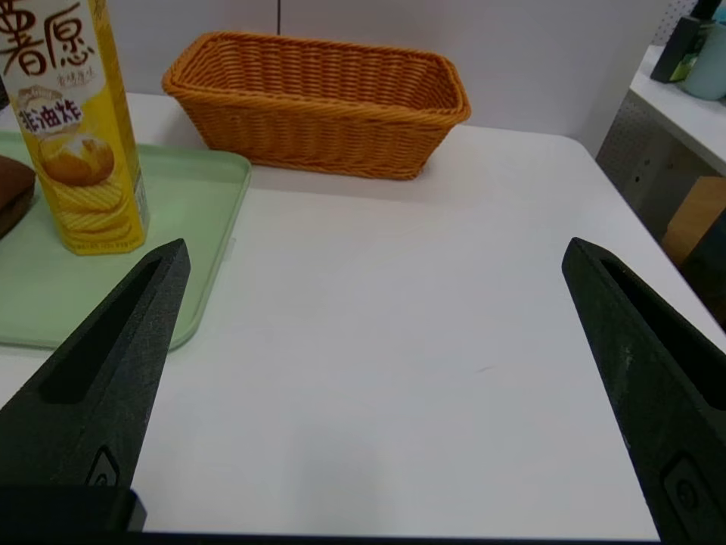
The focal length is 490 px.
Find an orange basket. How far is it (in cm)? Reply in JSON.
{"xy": [313, 104], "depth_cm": 43.6}
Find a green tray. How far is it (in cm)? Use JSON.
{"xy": [17, 300], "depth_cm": 34.8}
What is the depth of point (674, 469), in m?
0.076
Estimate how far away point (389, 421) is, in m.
0.298
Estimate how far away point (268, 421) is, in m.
0.293
